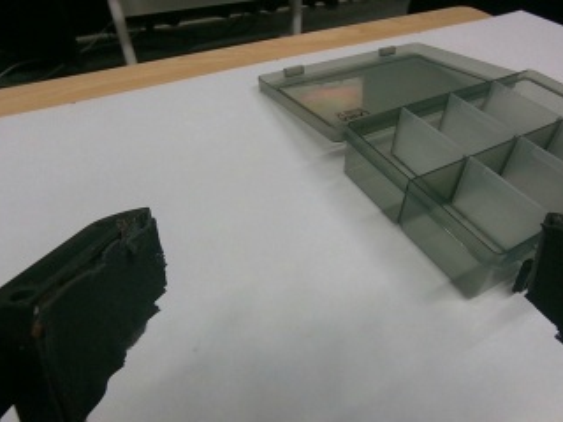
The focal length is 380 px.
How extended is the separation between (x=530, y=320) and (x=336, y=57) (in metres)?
0.324

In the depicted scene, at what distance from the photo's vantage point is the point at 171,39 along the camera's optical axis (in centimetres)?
188.9

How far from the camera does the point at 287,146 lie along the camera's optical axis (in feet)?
0.993

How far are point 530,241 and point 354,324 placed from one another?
99mm

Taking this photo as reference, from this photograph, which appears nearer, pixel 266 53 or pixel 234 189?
pixel 234 189

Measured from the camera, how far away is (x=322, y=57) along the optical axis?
415 mm

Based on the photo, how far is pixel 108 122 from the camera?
32.7cm

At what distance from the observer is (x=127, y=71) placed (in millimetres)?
431

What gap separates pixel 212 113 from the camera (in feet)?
1.102

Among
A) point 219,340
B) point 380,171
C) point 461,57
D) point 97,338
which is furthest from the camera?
point 461,57

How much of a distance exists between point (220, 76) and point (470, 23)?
351mm

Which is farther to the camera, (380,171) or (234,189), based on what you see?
(234,189)

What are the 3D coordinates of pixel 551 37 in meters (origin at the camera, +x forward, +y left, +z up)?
(0.462, -0.345, 0.222)

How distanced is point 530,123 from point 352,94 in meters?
0.151

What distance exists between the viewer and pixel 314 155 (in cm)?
29.4

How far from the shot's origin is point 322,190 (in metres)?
0.267

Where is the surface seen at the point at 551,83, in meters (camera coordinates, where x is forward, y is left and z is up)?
(0.298, -0.222, 0.105)
